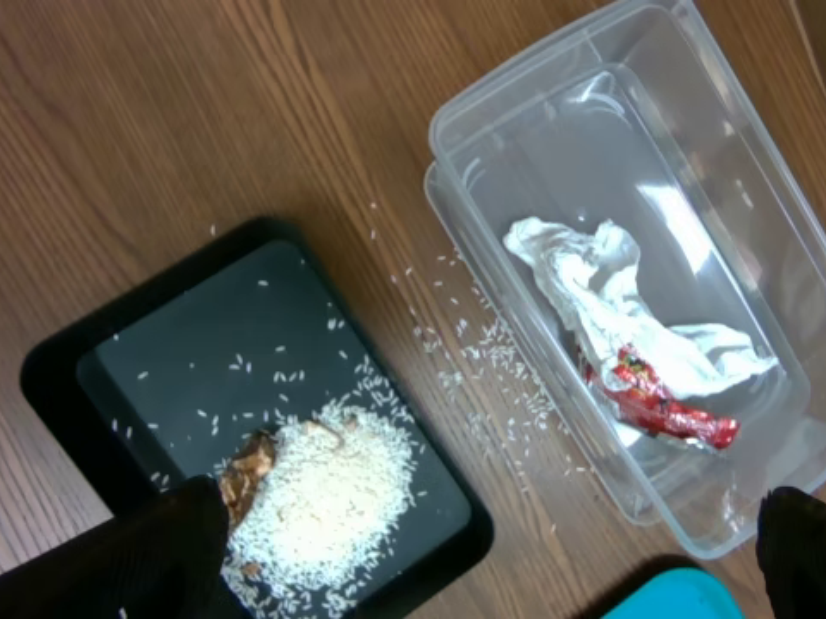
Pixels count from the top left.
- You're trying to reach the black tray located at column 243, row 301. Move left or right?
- Left!
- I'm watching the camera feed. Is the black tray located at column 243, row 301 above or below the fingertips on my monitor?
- In the picture, the black tray located at column 243, row 301 is above the fingertips.
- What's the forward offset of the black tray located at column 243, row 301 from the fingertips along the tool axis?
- The black tray located at column 243, row 301 is 10.8 in ahead.
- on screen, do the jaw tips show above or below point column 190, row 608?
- In the photo, the jaw tips are above point column 190, row 608.
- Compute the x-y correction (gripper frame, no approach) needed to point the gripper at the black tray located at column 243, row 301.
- It's 6.8 in to the left and 3.5 in down.
